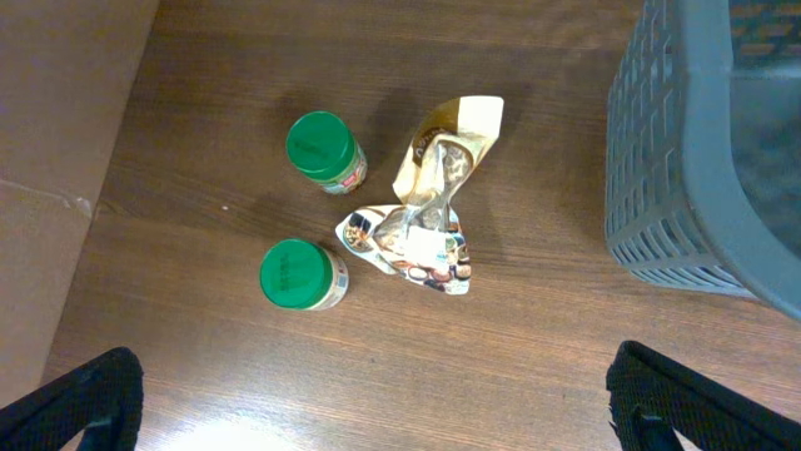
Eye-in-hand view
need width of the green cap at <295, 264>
6.8 cm
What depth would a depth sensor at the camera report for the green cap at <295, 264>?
38.2 cm
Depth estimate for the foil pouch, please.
40.1 cm
